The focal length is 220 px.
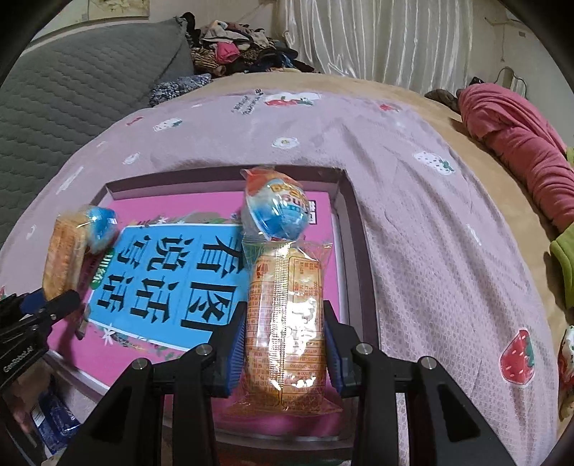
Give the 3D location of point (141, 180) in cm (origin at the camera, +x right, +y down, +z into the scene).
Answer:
(-17.5, -8.6, 21.7)

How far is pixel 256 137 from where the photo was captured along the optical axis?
29.1 centimetres

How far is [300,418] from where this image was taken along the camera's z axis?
0.100 meters

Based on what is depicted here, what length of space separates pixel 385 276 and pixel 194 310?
0.145 m

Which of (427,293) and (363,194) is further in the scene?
(363,194)

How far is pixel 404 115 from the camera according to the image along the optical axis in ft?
1.359

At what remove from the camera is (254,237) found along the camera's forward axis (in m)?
0.143

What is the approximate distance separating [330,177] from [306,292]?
0.139m

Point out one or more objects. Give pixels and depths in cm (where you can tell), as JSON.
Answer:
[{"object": "similar orange packet", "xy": [283, 323], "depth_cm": 9.9}, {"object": "box", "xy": [353, 251], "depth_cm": 16.0}, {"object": "blue packet", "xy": [54, 419]}]

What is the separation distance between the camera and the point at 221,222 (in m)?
0.197

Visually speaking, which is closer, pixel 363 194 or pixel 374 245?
pixel 374 245

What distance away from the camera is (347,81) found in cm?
79.6

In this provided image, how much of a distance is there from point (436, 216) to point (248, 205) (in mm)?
195

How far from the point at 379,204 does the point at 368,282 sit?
106mm

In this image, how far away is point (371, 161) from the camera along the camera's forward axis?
0.815ft

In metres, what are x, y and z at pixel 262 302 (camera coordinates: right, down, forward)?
(-0.011, 0.025, 0.106)

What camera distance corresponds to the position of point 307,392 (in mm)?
82

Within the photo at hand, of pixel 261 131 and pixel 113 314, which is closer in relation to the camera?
pixel 113 314
